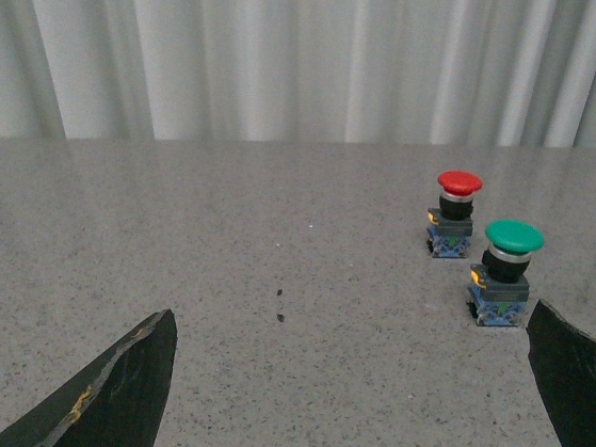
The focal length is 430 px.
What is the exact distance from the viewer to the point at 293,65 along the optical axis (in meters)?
0.662

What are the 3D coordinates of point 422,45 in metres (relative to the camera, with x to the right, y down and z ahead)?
(0.189, -0.270, 0.644)

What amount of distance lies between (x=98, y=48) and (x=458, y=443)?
706 millimetres

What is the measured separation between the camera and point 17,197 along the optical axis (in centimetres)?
51.6

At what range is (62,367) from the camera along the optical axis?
0.284m

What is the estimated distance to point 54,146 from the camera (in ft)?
2.246

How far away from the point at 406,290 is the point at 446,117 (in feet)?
1.400

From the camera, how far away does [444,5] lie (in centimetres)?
61.7

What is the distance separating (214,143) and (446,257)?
439 millimetres

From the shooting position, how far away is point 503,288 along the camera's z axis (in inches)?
11.94

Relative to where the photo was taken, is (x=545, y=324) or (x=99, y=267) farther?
(x=99, y=267)

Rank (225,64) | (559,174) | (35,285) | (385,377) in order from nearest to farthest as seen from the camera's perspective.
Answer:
(385,377) → (35,285) → (559,174) → (225,64)

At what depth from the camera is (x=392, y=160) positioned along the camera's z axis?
63.3 cm

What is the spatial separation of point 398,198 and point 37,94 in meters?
0.615

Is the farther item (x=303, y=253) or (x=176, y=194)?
(x=176, y=194)

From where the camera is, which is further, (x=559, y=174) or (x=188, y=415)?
(x=559, y=174)

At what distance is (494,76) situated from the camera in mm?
663

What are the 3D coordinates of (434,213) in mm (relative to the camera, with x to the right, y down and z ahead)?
(130, -9, 402)

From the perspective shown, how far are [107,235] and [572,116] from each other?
70.0cm

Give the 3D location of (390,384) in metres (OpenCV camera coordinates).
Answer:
(0.060, 0.104, 0.271)

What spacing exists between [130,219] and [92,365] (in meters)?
0.419

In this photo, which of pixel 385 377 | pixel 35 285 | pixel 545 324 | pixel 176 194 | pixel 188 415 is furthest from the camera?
pixel 176 194

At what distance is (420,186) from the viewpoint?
548mm
